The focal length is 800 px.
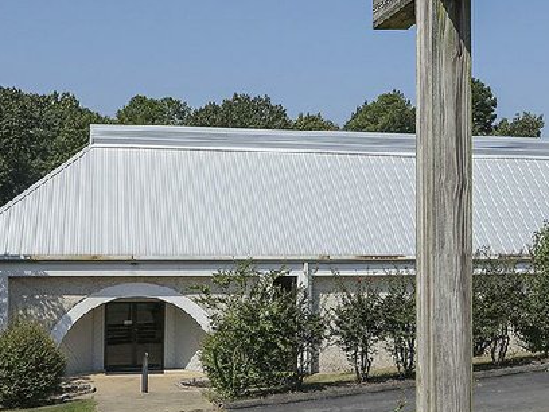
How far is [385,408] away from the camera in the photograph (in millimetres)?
14323

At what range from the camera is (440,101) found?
146 inches

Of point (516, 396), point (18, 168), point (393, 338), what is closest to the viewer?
point (516, 396)

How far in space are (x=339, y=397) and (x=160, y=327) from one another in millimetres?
6985

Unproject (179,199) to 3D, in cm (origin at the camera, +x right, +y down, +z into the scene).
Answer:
(-265, -16, 2230)

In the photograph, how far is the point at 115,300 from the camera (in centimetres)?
2061

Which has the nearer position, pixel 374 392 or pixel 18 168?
pixel 374 392

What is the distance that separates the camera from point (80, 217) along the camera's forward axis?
2099cm

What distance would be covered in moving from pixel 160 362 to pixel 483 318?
8.54 metres

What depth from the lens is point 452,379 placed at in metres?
3.60

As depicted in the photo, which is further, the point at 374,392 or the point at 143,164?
the point at 143,164

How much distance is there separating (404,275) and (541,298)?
320 cm

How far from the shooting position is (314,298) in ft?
66.1

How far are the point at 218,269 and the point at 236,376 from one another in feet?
14.4

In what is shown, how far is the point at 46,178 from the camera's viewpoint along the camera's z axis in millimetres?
22247

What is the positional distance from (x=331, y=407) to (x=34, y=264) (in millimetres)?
8392

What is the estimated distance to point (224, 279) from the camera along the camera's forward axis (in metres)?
16.6

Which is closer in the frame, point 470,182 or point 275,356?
point 470,182

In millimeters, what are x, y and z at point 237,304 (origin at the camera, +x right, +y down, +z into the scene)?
(-762, 2032, 16360)

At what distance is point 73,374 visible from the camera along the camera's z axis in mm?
20216

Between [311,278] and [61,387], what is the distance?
21.6ft

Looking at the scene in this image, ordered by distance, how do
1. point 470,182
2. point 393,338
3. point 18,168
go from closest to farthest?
point 470,182, point 393,338, point 18,168

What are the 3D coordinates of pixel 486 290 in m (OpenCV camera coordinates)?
(4.77, 1.90, 18.15)
